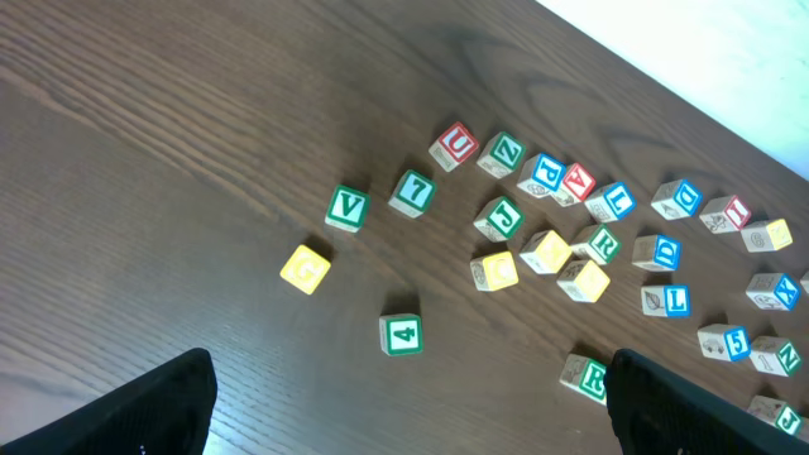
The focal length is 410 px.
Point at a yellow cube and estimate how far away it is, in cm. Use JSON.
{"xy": [305, 271], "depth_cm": 33.2}
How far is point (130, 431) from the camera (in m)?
0.070
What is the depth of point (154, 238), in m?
0.336
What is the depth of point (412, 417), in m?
0.367
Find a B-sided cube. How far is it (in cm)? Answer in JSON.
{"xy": [723, 339], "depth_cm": 42.3}
